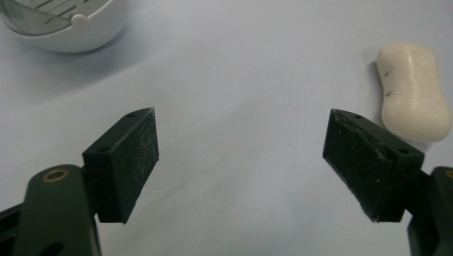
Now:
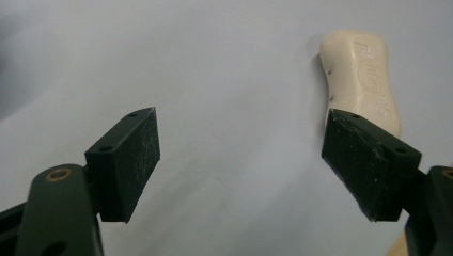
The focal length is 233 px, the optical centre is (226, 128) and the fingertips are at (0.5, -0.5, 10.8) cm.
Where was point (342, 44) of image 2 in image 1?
[400, 51]
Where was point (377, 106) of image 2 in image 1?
[432, 101]
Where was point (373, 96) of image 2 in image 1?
[428, 93]
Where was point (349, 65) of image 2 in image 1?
[407, 67]
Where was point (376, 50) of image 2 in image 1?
[429, 59]
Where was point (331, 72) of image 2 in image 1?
[388, 73]
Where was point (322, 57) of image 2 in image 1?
[379, 62]
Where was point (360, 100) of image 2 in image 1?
[417, 95]
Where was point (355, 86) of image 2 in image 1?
[412, 84]
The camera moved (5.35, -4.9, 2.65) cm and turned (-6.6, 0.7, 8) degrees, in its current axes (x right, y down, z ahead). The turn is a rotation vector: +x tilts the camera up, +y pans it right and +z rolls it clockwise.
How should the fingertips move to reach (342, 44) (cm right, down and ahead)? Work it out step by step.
In image 1: (400, 51)
Lens distortion: small
Without the rotation = (400, 51) rotated by (6.6, -0.7, -8) degrees = (390, -4)
Shift in x = 390 − 342 = 48 px
Pixels from centre = 390 − 226 = 164 px
Depth = (focal length × move right − pixels from centre × move ahead) ÷ shift = (233 × 5.35 − 164 × 2.65) ÷ 48 = (1246.55 − 434.6) ÷ 48 = 811.95 ÷ 48 = 16.9 cm
Right of the camera = (x − centre x) × depth ÷ focal length = (342 − 226) × 16.9 ÷ 233 = 8.4 cm
Down from the camera = (y − centre y) × depth ÷ focal length = (44 − 128) × 16.9 ÷ 233 = -6.1 cm
From the fingertips = (right, down, depth) − fingertips = (8.4, -6.1, 16.9) − (0.5, -0.5, 10.8) = (7.9, -5.6, 6.1) cm
Between the fingers? no
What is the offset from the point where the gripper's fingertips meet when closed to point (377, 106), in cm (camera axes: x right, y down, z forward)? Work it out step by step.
In image 1: (432, 101)
Lens distortion: small
Without the rotation = (432, 101) rotated by (6.6, -0.7, -8) degrees = (425, 45)
Shift in y = 45 − 106 = -61 px
Pixels from centre = 45 − 128 = -83 px
Depth = (focal length × move down − pixels from centre × move ahead) ÷ shift = (233 × (-4.9) − (-83) × 2.65) ÷ (-61) = (-1141.7 − (-219.95)) ÷ (-61) = -921.75 ÷ (-61) = 15.1 cm
Right of the camera = (x − centre x) × depth ÷ focal length = (377 − 226) × 15.1 ÷ 233 = 9.8 cm
Down from the camera = (y − centre y) × depth ÷ focal length = (106 − 128) × 15.1 ÷ 233 = -1.4 cm
From the fingertips = (right, down, depth) − fingertips = (9.8, -1.4, 15.1) − (0.5, -0.5, 10.8) = (9.3, -0.9, 4.3) cm
Between the fingers? no
